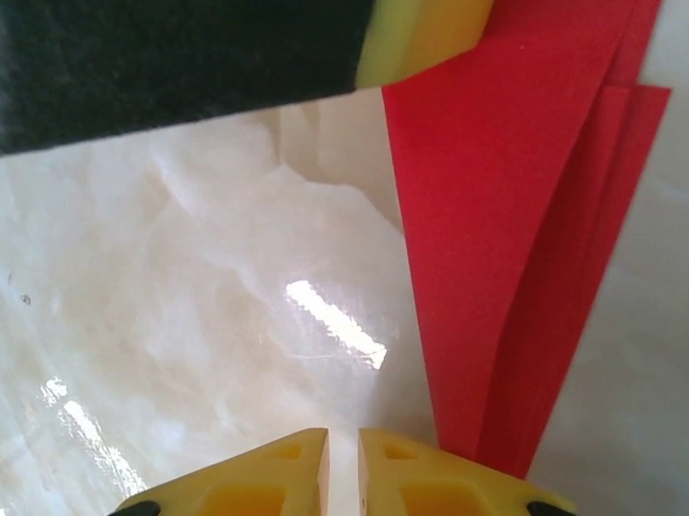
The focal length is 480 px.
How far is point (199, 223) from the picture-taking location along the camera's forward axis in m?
0.113

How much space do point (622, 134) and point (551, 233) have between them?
0.018 m

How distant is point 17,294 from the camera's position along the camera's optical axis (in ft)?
0.503

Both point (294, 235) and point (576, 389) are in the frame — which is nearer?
point (576, 389)

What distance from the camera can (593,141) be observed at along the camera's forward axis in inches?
2.88

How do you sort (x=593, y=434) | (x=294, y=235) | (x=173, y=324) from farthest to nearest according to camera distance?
(x=173, y=324)
(x=294, y=235)
(x=593, y=434)

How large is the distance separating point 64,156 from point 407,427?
0.380 feet

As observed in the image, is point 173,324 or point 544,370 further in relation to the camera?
point 173,324

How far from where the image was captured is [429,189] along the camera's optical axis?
0.086 meters

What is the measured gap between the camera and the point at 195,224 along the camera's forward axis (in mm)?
114

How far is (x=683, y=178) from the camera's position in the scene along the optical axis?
69mm

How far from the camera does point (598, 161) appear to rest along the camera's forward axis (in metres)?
0.073

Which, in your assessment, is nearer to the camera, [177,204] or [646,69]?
[646,69]

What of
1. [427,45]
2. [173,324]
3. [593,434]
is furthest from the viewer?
[173,324]

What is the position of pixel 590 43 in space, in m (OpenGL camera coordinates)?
(0.036, 0.032, -0.071)

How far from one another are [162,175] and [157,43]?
8.8 centimetres

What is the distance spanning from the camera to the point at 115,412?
0.452 ft

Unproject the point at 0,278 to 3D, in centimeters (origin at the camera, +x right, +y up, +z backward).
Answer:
(-11.4, -0.7, -15.7)

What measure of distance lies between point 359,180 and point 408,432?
5.0cm

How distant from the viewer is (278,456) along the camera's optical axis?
78 mm

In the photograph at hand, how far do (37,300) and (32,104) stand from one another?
13.7cm

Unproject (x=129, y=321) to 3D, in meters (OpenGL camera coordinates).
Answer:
(-0.058, -0.017, -0.129)

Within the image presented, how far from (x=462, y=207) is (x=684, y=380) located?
1.69 inches
